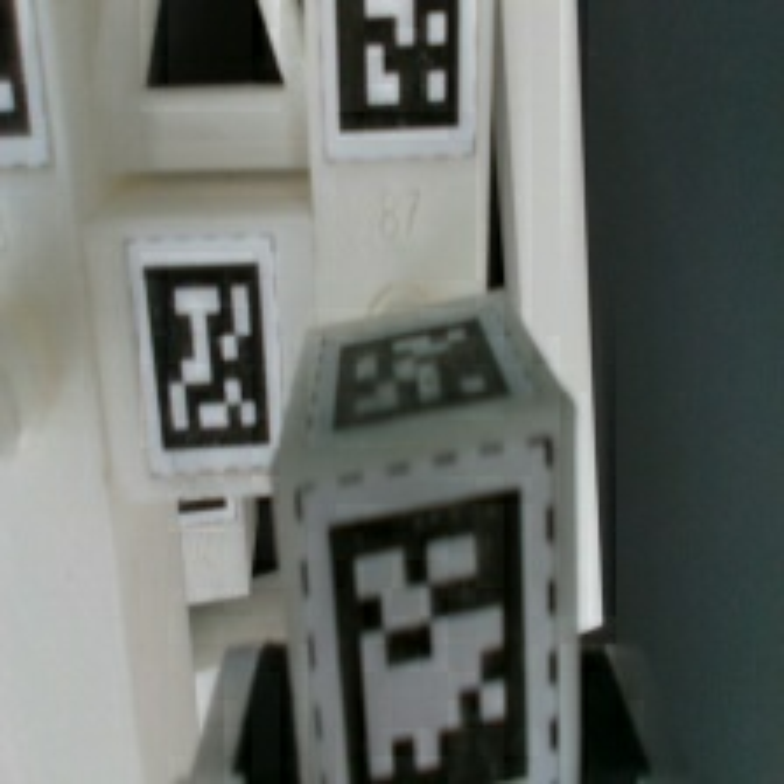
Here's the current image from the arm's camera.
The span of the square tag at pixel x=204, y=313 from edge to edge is 2.5 centimeters.
